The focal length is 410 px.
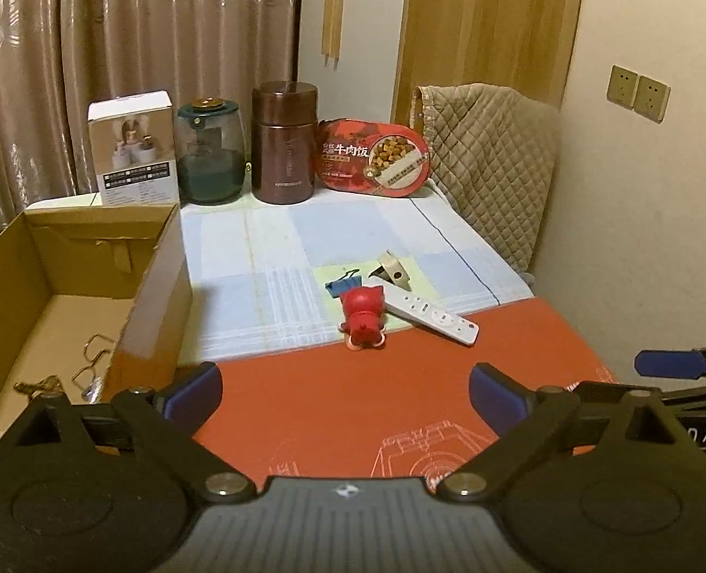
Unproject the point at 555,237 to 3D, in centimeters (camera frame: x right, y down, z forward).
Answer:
(57.0, -13.2, 103.9)

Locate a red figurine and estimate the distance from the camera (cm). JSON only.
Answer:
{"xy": [362, 315], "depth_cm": 43.4}

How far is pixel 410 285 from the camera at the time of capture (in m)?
0.53

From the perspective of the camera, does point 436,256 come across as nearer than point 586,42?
Yes

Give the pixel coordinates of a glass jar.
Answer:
(209, 155)

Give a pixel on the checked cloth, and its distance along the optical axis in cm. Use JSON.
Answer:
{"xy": [270, 244], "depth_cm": 57.7}

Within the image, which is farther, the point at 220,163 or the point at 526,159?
the point at 526,159

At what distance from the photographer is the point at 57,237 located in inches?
15.17

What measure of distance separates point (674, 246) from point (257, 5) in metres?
1.51

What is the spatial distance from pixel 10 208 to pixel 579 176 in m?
2.08

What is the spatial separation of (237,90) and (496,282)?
1.24m

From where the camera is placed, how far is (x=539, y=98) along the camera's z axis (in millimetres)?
868

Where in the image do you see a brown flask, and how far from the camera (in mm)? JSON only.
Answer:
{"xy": [285, 139], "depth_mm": 609}

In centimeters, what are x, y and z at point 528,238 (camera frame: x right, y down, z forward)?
(46.8, -12.5, 100.8)

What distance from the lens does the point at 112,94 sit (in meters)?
1.15

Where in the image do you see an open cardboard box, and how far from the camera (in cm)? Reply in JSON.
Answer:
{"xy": [160, 270], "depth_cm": 33.5}

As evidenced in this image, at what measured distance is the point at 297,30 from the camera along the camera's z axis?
4.149ft

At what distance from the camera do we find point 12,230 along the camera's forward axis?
33.7 cm

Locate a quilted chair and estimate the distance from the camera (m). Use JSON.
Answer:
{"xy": [488, 161], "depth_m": 0.844}

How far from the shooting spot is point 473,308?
503 millimetres

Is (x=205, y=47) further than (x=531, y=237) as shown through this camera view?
Yes

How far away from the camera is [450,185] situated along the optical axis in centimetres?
83.1
